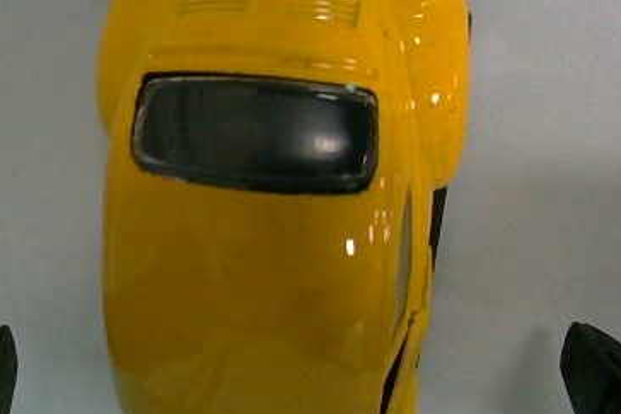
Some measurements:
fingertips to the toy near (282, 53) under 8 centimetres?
yes
